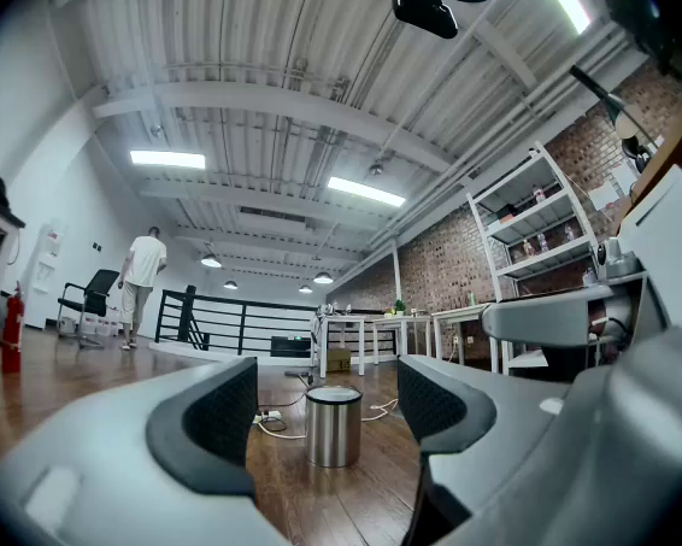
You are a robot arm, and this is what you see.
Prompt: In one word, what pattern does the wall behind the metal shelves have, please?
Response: Brick

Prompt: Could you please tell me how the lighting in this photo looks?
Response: The room is brightly lit by white ceiling lights.

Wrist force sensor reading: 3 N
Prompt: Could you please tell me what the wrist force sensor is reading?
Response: It reads 3 N.

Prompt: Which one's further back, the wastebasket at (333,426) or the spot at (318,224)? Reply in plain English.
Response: Of the wastebasket at (333,426) and the spot at (318,224), the one sitting further away is the spot at (318,224).

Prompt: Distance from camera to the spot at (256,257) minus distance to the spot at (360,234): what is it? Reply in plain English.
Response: Relative to the spot at (360,234), the spot at (256,257) is further back by 1.29 m.

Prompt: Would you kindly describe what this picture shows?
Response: A wide-angle view from between gripper jaws shows a metallic cylindrical bin on a wooden floor in a large room, with tables, shelves, a black railing and a person in the background.

